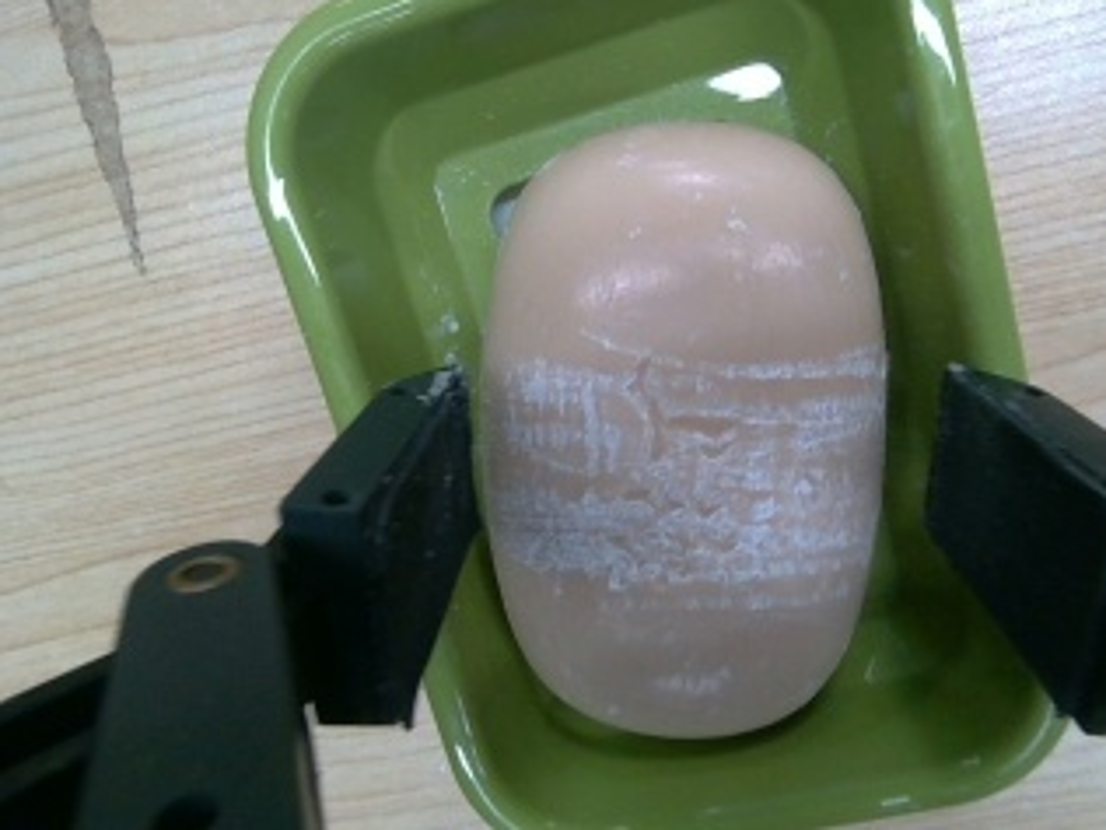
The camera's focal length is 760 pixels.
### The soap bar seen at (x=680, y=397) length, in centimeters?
7.5 cm

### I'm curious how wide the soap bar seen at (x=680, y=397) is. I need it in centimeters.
4.8 cm

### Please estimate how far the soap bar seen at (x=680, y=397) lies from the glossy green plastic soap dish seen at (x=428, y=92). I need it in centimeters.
6.7 cm

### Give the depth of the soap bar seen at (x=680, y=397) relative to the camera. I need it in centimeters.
8.6 cm

